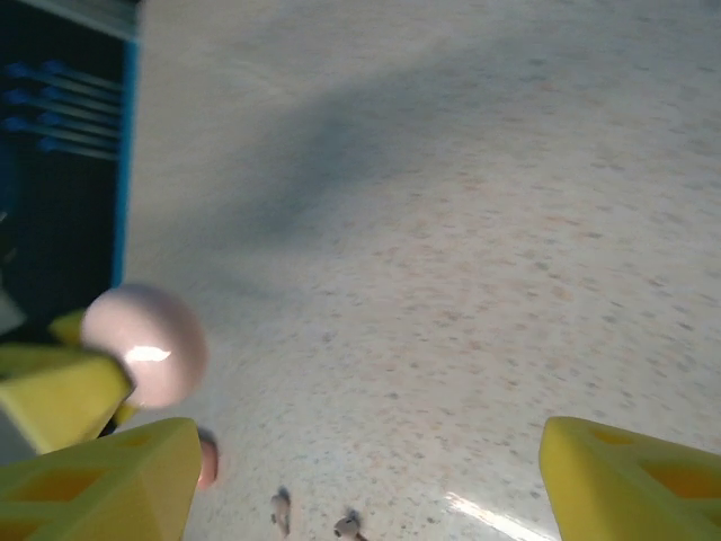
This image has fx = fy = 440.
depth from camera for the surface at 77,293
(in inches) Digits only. 26.5
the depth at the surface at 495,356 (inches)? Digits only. 9.2
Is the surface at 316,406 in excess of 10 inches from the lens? Yes.
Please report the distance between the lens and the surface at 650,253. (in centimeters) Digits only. 18.7
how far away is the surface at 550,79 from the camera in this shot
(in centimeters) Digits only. 22.0
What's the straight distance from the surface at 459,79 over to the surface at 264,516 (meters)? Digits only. 0.369
